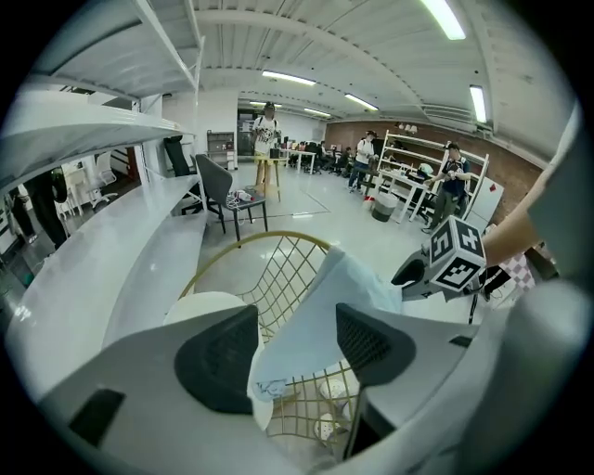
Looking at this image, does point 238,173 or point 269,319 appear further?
point 238,173

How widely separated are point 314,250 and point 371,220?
1405 mm

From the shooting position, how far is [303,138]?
5673 mm

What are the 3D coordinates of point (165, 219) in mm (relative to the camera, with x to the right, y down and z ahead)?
(-1402, -160, 1188)

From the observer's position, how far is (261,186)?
6.448ft

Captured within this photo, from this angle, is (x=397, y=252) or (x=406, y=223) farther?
(x=406, y=223)

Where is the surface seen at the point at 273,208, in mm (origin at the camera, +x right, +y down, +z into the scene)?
(-332, -390, 2058)

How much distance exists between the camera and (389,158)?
12.424ft

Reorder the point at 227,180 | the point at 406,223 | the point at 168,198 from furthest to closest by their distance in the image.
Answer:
the point at 406,223
the point at 227,180
the point at 168,198

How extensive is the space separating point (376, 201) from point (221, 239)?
2.397m

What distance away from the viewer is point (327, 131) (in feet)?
19.241

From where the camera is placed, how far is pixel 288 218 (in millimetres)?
1838

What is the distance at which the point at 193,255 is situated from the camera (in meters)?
0.885

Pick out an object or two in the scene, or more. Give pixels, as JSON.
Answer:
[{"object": "clothing", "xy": [325, 315]}]

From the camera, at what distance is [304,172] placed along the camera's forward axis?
5120 millimetres

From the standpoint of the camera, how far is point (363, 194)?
346.0 centimetres

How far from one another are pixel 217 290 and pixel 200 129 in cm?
505.3

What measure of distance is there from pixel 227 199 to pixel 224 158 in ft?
13.969
